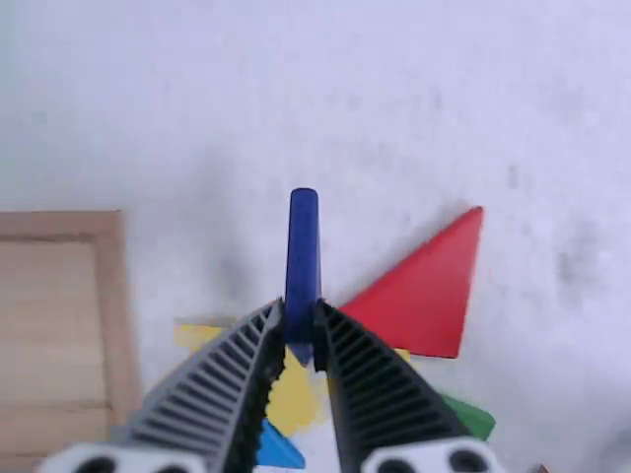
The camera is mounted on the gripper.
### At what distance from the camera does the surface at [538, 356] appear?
21.2 centimeters

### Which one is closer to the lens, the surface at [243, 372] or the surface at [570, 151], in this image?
the surface at [243, 372]

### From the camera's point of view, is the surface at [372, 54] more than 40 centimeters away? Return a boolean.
false

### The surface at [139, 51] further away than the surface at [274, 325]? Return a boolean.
true

